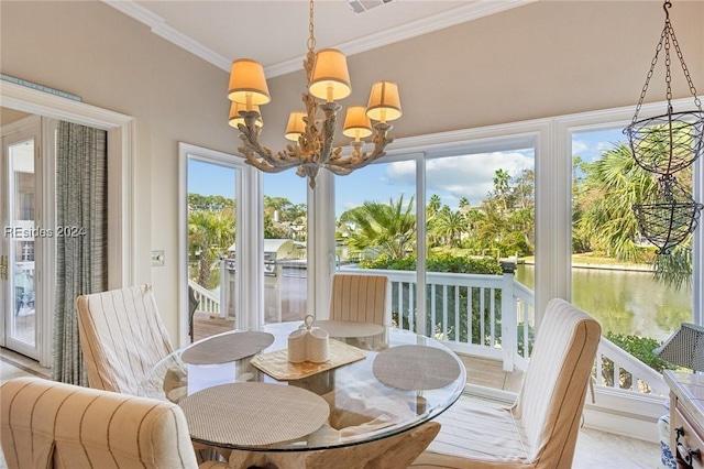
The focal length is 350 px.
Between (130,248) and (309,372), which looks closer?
(309,372)

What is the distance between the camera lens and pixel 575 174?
245cm

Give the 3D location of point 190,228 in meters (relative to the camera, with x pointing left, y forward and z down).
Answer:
(1.52, 3.27, -0.06)

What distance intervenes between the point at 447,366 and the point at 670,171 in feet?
5.64

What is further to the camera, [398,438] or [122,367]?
[122,367]

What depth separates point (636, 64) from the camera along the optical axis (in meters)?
2.21

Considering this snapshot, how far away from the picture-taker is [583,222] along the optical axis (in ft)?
7.95

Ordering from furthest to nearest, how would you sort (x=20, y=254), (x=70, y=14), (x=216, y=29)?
(x=20, y=254)
(x=216, y=29)
(x=70, y=14)

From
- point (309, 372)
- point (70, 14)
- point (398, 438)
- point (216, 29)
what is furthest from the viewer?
point (216, 29)

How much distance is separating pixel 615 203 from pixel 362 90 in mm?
2183

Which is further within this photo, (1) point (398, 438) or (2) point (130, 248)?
(2) point (130, 248)

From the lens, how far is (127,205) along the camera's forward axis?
2.59m

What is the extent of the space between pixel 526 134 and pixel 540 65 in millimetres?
491

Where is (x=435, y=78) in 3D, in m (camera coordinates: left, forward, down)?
(-0.68, 2.84, -1.28)

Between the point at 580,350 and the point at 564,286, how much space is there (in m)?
1.43

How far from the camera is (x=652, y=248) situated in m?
2.27

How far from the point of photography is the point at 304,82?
348cm

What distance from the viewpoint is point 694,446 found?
1265mm

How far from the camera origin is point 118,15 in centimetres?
252

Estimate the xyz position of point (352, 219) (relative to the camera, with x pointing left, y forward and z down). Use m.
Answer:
(-0.01, 3.37, -0.14)

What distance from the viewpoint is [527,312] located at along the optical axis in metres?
3.11

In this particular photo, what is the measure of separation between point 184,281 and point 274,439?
240cm

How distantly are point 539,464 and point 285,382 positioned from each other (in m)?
0.97
